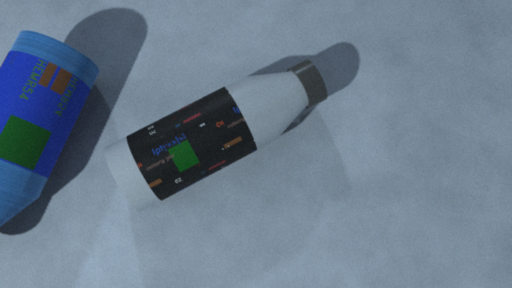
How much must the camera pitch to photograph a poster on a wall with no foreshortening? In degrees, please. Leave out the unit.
74
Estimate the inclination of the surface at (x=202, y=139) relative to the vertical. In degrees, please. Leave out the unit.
70
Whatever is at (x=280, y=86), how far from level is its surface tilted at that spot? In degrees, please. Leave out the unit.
20
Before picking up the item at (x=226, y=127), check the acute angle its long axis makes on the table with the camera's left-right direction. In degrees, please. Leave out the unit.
28
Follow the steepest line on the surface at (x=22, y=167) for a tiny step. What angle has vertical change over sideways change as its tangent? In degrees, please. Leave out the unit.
56
